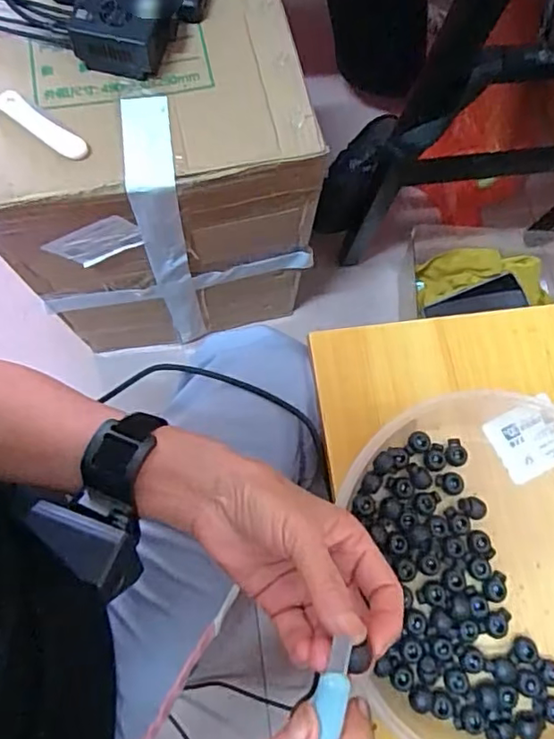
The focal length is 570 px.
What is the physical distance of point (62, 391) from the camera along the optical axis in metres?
0.356

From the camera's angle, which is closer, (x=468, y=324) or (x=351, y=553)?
(x=351, y=553)

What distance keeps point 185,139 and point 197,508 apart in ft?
1.134

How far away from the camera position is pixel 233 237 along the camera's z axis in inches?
25.20

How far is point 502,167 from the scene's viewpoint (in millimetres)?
724

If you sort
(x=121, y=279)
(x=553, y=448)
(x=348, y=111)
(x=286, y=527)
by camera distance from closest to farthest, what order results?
(x=286, y=527), (x=553, y=448), (x=121, y=279), (x=348, y=111)

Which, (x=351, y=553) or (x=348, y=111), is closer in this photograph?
(x=351, y=553)

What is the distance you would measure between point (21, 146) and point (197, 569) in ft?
1.271

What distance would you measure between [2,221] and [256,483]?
13.86 inches

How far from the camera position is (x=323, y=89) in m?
1.099

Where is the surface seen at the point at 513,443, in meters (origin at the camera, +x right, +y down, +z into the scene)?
(0.176, 0.052, 0.437)

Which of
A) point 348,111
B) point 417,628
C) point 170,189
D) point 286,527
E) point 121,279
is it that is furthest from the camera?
point 348,111

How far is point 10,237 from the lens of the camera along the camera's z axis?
20.56 inches

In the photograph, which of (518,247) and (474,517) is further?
(518,247)

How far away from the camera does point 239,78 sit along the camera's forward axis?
1.693 ft

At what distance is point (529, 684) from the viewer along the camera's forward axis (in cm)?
39.5

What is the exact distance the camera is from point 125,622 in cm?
42.6

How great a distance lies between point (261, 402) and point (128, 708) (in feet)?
0.776

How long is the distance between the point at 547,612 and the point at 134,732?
0.306 m

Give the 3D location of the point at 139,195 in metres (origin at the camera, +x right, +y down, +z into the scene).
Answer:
(-0.123, -0.158, 0.488)

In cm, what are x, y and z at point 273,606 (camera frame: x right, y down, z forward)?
(-0.2, 12.4, 31.8)

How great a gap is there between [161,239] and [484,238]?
2.088 feet

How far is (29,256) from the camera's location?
1.863 ft
